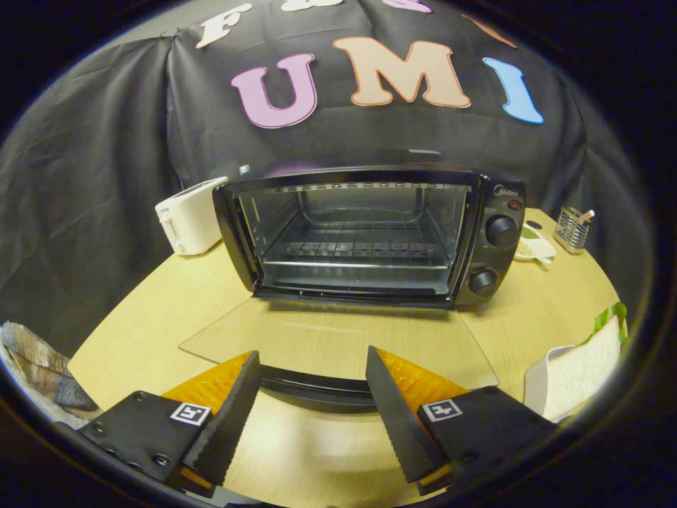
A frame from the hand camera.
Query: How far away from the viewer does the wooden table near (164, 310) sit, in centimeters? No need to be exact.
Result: 31
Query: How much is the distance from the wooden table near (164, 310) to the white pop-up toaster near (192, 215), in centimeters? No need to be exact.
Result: 25
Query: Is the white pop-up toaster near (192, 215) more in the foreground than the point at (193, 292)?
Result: No
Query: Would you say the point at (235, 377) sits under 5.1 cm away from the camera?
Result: No
